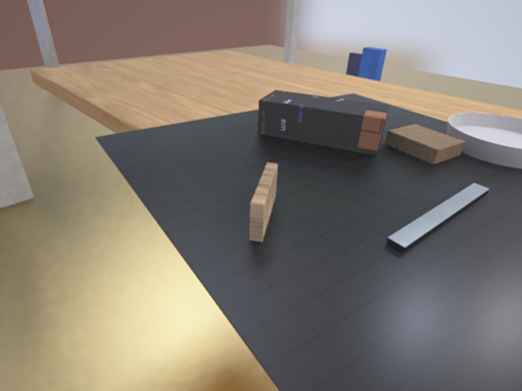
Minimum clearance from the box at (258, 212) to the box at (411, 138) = 0.19 m
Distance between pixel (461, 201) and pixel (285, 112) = 0.21 m
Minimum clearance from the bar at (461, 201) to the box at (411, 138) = 0.05 m
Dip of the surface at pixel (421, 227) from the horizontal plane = 0°
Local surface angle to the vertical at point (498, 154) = 11°
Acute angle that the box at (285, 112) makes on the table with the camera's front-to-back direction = 69°
